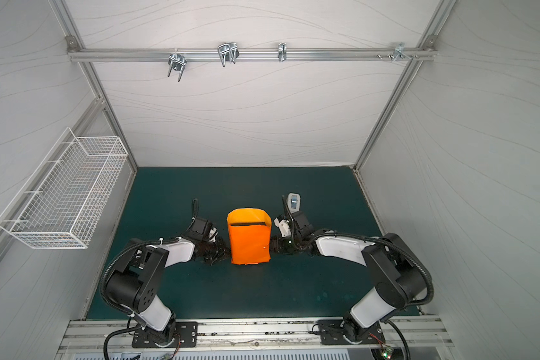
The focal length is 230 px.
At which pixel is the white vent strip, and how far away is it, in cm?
(300, 357), 71.6 cm
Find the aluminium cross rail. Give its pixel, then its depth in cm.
(413, 53), 82.9 cm
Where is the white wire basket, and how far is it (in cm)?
(64, 202), 70.3 cm
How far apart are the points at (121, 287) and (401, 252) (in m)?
0.555
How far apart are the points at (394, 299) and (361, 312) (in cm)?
18.4
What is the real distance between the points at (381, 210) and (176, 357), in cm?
103.3
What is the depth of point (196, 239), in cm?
76.5
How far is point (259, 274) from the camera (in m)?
0.899
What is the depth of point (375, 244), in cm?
52.0
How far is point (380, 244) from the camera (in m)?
0.527
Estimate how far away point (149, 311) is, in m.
0.548
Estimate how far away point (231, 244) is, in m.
0.832
